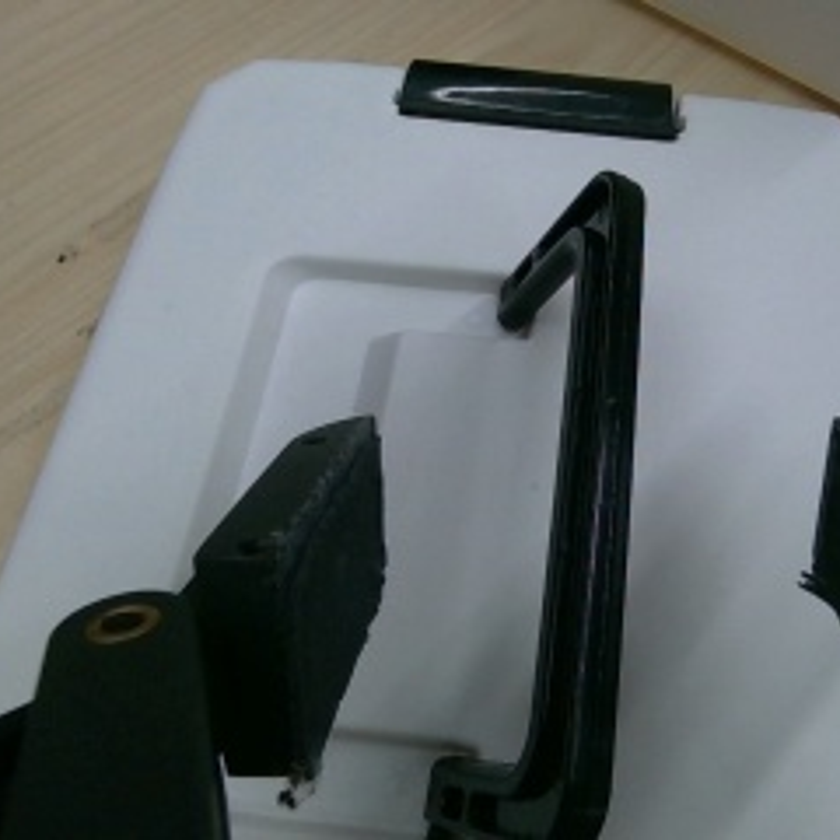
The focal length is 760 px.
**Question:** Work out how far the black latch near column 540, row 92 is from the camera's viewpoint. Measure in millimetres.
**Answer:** 187

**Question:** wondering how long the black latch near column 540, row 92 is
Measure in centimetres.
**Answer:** 6.8

